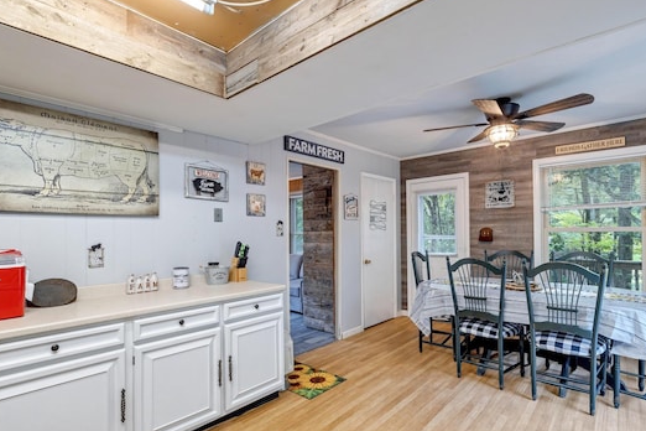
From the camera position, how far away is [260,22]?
6.34ft

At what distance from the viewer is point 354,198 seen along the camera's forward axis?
4.36 meters

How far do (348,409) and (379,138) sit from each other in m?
2.95

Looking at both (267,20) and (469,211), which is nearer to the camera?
(267,20)

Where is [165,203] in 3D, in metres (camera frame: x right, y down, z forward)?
(-1.21, -0.08, 2.65)

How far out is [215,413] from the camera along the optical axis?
218cm

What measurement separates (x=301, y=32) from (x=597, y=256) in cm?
335

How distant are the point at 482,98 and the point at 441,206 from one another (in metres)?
2.13

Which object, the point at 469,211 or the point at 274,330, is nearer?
the point at 274,330

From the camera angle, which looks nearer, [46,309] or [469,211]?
[46,309]

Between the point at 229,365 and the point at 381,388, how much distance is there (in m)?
1.28

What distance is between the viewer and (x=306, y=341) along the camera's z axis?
3.98 m

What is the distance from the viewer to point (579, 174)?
3.71 metres

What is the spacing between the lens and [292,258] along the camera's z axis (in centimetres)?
602

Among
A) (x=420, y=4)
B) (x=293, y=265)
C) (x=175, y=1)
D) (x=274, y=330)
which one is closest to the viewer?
(x=420, y=4)

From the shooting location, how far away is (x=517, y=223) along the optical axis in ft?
13.2

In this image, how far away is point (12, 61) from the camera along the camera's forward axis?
5.73 ft

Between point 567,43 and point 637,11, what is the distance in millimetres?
263

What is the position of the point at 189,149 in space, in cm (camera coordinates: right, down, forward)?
(-108, -53, 282)

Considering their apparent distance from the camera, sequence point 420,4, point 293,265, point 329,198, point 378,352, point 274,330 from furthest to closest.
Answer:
point 293,265 > point 329,198 > point 378,352 > point 274,330 > point 420,4

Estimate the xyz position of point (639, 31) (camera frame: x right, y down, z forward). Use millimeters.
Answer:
(1865, -1079, 1942)

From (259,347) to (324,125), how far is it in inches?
92.6

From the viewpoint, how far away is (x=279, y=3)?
1.77 meters
